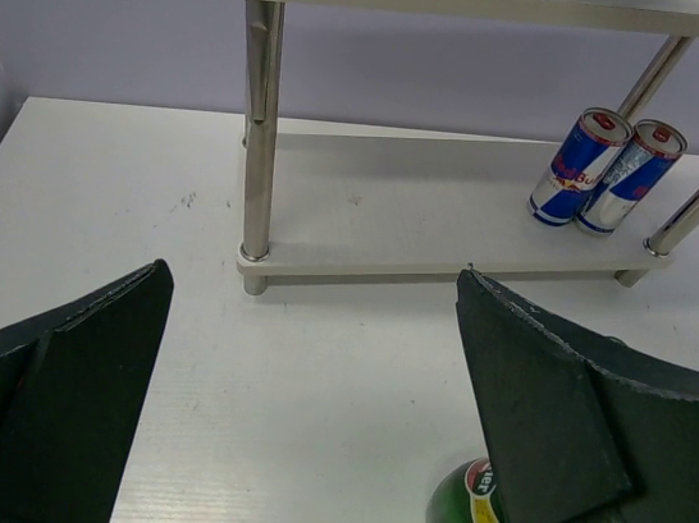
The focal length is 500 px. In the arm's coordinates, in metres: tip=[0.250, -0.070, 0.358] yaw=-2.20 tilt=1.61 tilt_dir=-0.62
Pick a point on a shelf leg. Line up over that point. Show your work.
Shelf leg: at (264, 14)
Spot straight below the gripper: (259, 520)
Gap right in the picture ≈ -0.034 m
Gap up in the picture ≈ 0.208 m
Picture right, in the arm's axes = (cos(yaw), sin(yaw)) = (cos(-2.20), sin(-2.20)) = (-0.589, -0.808)
Picture up, in the arm's axes = (-sin(yaw), cos(yaw)) = (0.808, -0.589)
Move = gap right × picture right + gap up × picture up = -0.034 × (-0.589, -0.808) + 0.208 × (0.808, -0.589) = (0.188, -0.095) m
Goal = tip + move = (0.250, -0.070) + (0.188, -0.095) = (0.438, -0.165) m
Distance to move = √(0.188² + (-0.095)²) = 0.211 m
Lined up before moving (within 0.02 m)? 0.211 ≥ 0.02, so no
